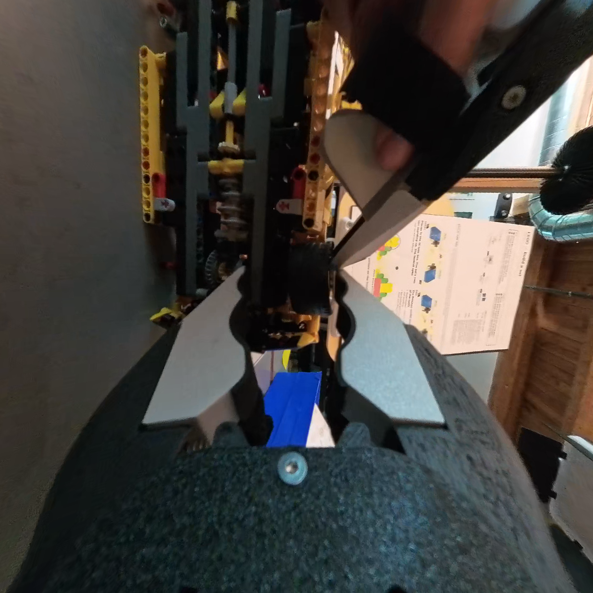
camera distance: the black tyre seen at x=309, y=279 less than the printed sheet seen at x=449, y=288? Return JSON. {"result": true}
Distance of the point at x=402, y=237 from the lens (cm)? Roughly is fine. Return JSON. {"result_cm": 46}
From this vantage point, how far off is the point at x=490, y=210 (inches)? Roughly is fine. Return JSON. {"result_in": 133}
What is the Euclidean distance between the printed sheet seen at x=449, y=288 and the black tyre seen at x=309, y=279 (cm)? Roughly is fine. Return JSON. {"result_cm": 48}
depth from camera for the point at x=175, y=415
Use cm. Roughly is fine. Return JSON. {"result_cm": 6}
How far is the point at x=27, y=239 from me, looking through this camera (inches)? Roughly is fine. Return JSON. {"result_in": 4}
